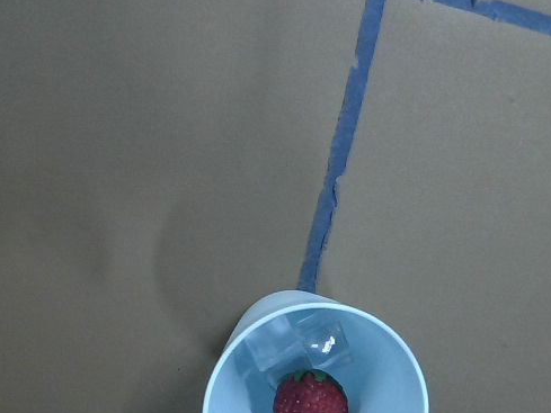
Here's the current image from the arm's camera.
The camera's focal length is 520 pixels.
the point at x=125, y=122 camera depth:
25.0 centimetres.
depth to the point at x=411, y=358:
18.0 centimetres.
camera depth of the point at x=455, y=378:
26.6 centimetres.
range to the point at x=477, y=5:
26.3 centimetres.
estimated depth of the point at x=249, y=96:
25.5 centimetres.
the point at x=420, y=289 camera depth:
26.3 centimetres.
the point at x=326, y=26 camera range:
25.7 centimetres.
